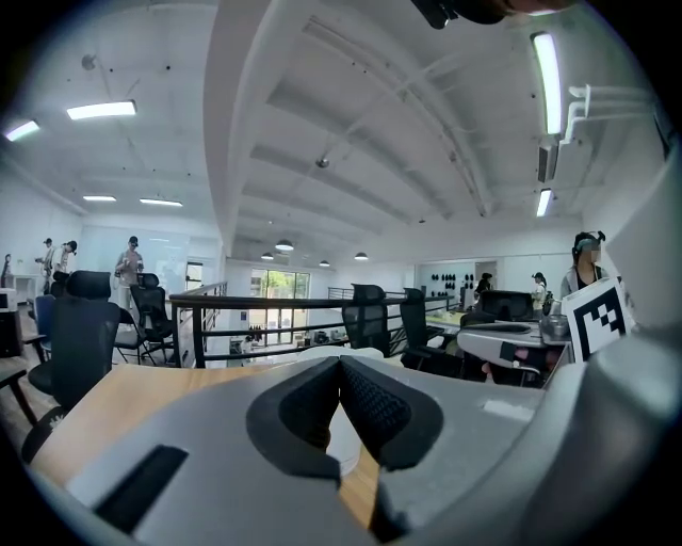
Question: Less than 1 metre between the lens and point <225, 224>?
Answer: No.

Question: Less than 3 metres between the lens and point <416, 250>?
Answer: No.

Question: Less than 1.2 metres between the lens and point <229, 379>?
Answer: Yes.

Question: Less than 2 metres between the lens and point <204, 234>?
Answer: No.

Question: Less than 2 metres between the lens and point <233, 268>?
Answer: No.

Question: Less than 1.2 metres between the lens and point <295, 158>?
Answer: No.

